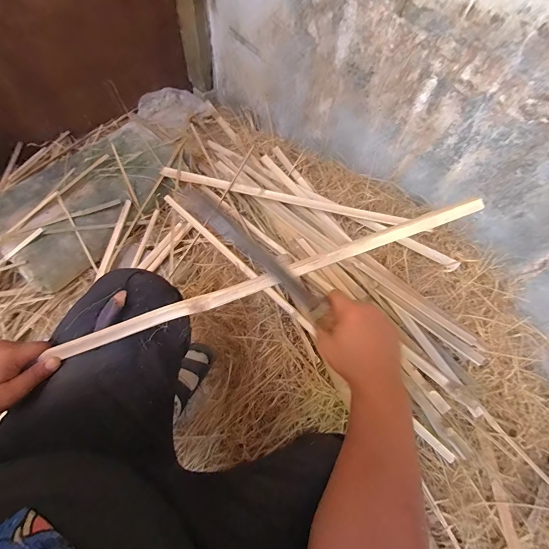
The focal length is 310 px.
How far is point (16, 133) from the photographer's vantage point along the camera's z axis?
3.780ft

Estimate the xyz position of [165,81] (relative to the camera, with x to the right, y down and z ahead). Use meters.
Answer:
(-0.446, -0.791, 1.258)

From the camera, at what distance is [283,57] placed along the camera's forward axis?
34.84 inches

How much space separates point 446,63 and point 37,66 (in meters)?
1.250

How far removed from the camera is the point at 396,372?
1.051 feet

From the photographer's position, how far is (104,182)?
3.056 feet

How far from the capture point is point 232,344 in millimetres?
817

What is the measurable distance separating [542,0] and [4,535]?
853 millimetres

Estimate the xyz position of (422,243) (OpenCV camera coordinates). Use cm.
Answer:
(36.6, -7.5, 75.9)

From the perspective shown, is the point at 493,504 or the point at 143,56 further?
the point at 143,56

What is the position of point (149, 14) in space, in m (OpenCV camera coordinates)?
(-0.436, -0.908, 1.072)

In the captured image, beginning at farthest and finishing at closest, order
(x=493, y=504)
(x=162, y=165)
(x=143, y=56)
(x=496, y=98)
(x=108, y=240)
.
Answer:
(x=143, y=56), (x=162, y=165), (x=108, y=240), (x=493, y=504), (x=496, y=98)

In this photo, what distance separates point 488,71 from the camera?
543mm

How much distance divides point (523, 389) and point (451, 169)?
54.2cm

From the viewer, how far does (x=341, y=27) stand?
0.702 metres

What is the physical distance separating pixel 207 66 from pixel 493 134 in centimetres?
103.8

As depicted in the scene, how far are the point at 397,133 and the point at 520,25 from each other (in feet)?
0.939

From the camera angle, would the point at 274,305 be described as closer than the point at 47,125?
Yes

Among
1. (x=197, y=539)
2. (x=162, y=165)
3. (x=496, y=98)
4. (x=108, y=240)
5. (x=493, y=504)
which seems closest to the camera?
(x=197, y=539)

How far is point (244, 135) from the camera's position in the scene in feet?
3.699

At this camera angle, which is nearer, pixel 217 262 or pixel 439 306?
pixel 439 306

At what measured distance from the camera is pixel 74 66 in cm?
109.5

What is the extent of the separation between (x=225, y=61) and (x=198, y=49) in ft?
0.406
